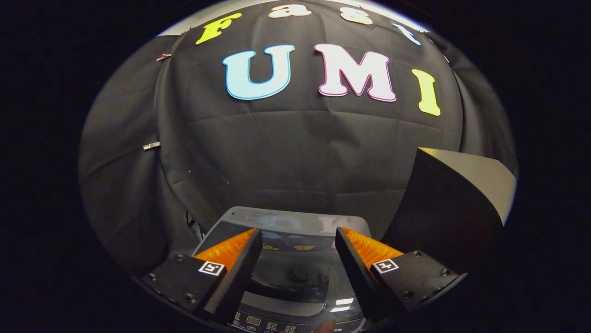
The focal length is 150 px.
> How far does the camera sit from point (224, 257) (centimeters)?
8.6 centimeters
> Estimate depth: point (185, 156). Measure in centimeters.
65.0 centimeters
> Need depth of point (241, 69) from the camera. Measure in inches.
18.4 inches
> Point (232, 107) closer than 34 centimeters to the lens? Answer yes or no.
no
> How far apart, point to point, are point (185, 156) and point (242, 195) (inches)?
16.2 inches
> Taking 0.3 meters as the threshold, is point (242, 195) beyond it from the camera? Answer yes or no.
yes
